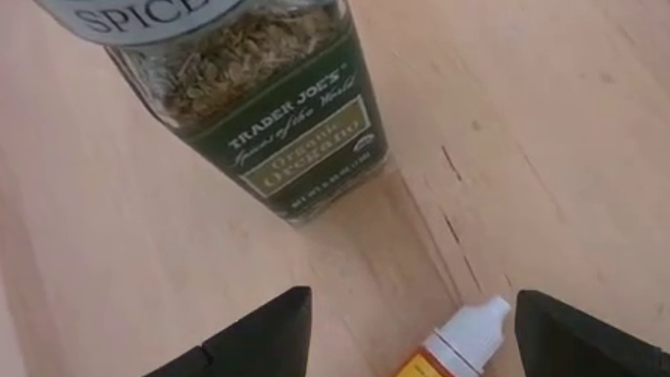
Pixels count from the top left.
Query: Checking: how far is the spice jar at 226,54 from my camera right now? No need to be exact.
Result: 82 mm
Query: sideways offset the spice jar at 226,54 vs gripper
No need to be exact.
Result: left by 36 mm
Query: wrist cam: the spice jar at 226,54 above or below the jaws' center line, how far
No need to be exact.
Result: up by 53 mm
